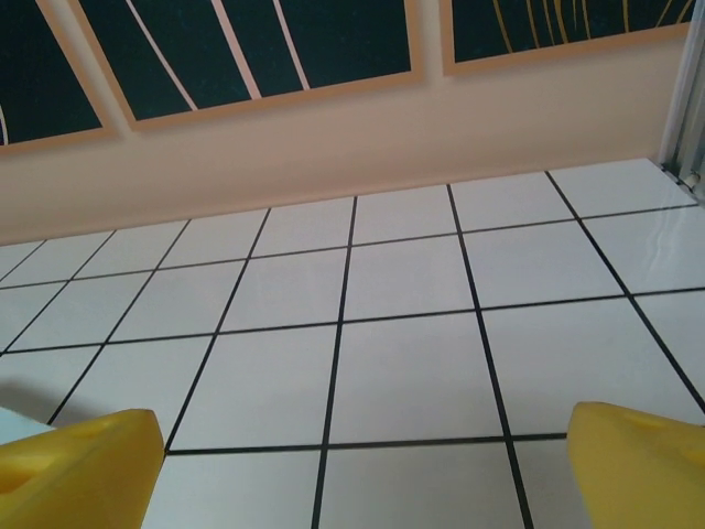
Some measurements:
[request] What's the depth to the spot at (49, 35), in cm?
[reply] 43.9 centimeters
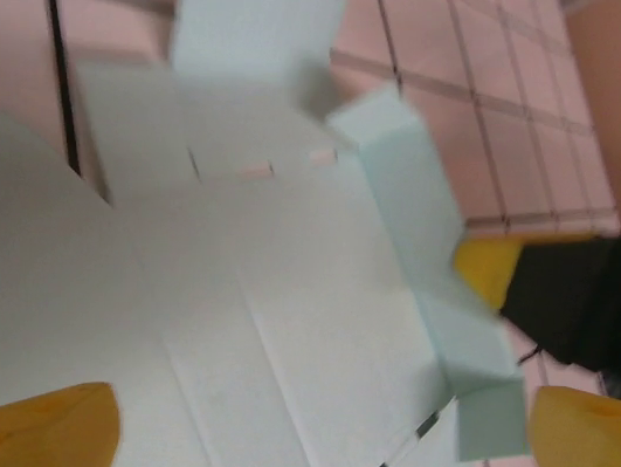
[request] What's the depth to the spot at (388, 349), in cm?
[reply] 23.3 centimeters
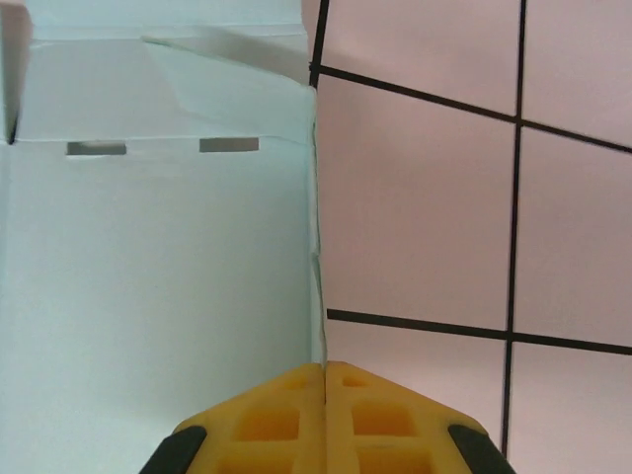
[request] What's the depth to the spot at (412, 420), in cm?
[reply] 6.6 centimeters
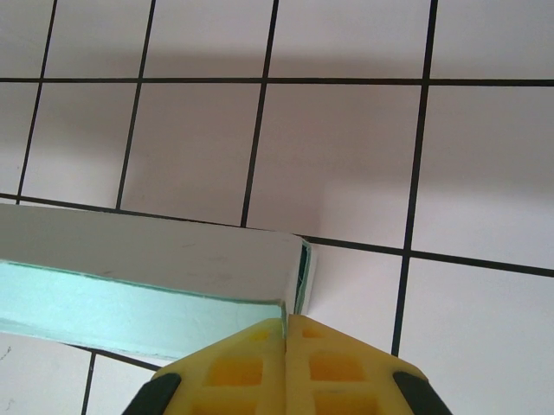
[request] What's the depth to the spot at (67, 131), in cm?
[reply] 27.0 centimeters
